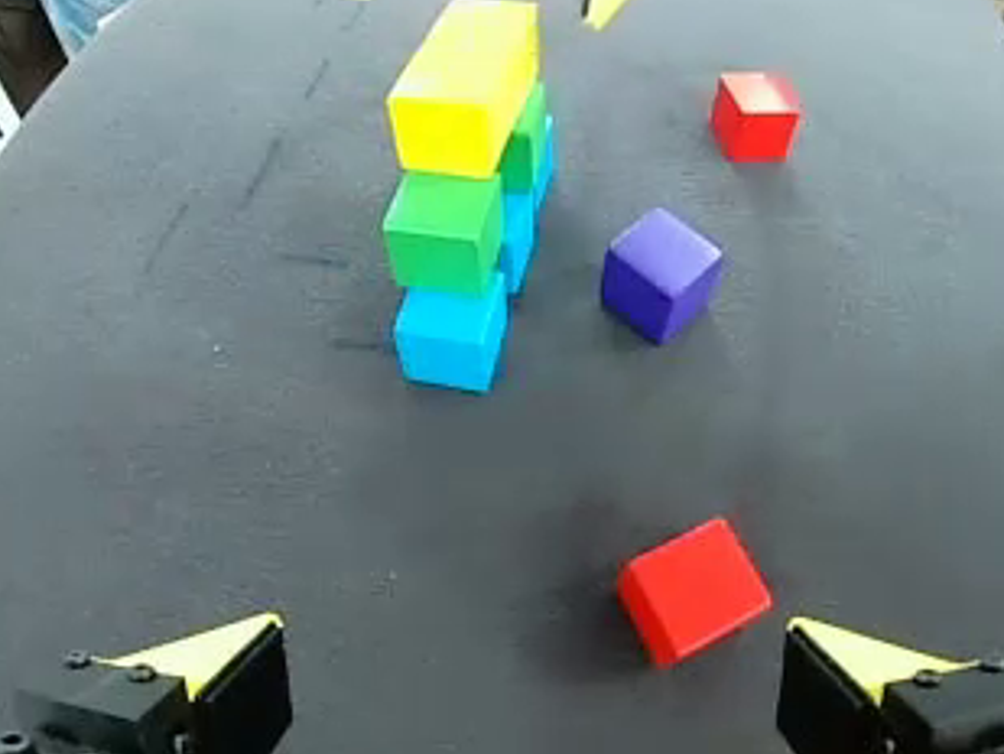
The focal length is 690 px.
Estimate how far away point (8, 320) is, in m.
0.254
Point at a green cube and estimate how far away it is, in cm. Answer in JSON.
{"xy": [440, 219], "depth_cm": 19.9}
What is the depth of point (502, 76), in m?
0.191
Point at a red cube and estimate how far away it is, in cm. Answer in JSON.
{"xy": [690, 589], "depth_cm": 17.3}
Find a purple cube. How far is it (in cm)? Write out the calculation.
Pixel: (664, 268)
Edges: (623, 321), (693, 231)
Apparent size = sqrt((693 - 623)^2 + (321 - 231)^2) = 114 px
Real size ≈ 4.1 cm
Depth = focal length * real size / apparent size = 690 * 4.1 / 114 = 24.8 cm
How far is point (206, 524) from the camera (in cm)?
21.0
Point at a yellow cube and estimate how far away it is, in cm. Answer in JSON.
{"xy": [453, 105], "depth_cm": 18.3}
